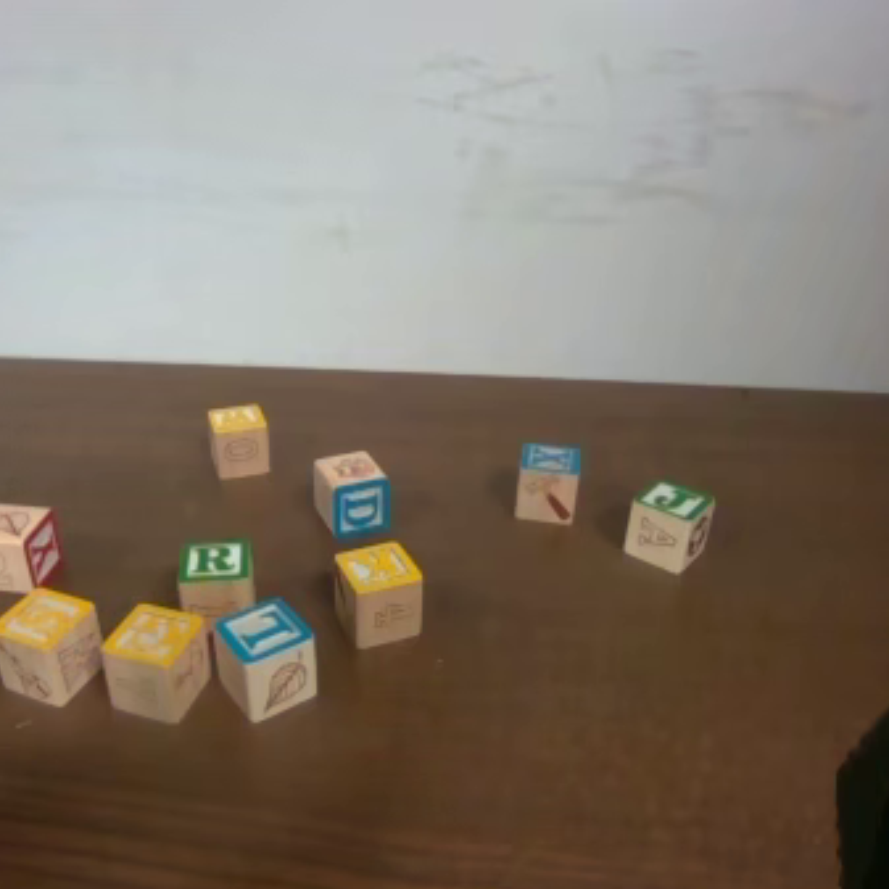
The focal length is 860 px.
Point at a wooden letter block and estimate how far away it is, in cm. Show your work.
Pixel: (154, 644)
Endpoints: (143, 716), (170, 609)
Size in the image = √((170 − 143)² + (716 − 609)²) = 110 px
Real size ≈ 4.3 cm
Depth = focal length × real size ÷ size in the image = 860 × 4.3 ÷ 110 = 33.6 cm
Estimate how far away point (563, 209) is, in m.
0.583
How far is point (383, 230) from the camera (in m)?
0.600
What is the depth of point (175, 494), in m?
0.490
